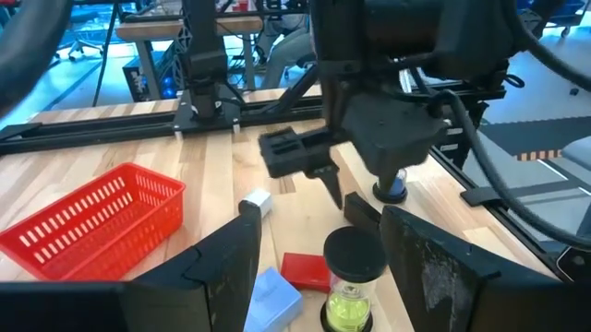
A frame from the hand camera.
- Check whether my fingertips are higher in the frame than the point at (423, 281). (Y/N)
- Y.
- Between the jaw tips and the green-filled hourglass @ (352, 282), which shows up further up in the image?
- The jaw tips are further up in the image.
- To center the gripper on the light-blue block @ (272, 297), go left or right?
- Pretty sure it's left.
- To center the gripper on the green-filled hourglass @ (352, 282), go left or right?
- Pretty sure it's right.
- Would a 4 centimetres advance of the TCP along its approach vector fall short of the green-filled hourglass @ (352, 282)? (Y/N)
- Y
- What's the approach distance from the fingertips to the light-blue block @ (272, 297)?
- 11.0 centimetres in the pointing direction.
